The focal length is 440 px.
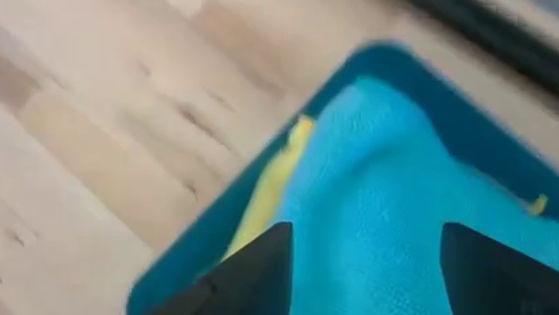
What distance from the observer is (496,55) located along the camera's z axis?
10.14 inches

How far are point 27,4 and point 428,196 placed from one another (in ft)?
1.086

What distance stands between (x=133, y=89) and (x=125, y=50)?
0.102 feet

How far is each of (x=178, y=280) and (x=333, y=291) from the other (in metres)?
0.082

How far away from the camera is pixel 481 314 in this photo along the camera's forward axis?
0.084 m

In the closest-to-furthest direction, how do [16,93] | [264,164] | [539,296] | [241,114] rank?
[539,296] → [264,164] → [241,114] → [16,93]

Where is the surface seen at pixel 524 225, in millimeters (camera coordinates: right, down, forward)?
(117, 33, 196)

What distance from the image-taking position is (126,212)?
11.54 inches

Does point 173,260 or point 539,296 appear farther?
point 173,260

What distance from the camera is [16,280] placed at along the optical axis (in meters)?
0.300

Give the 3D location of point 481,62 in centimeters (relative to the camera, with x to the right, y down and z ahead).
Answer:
(12.7, -6.0, 26.1)

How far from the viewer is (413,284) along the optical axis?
0.173m

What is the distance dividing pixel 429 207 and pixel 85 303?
225 millimetres

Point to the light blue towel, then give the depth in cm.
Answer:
(392, 215), 17.9 cm

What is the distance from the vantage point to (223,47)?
0.997 feet

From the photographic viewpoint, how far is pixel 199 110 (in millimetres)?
298

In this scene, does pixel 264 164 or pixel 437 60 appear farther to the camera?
pixel 437 60

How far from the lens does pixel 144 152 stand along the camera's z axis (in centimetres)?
30.0
